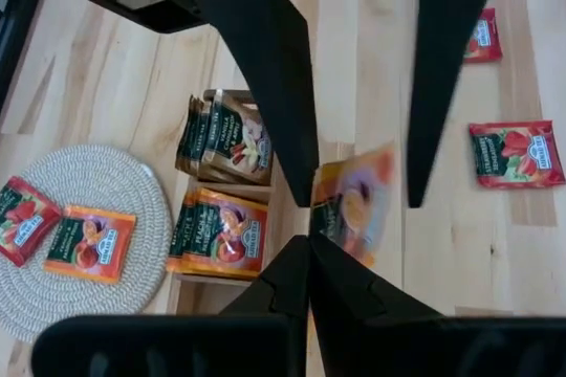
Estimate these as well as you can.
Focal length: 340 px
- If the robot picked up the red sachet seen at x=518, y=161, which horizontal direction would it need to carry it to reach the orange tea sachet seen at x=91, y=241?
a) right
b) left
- b
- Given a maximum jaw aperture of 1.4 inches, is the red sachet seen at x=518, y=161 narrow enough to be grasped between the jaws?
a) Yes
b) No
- b
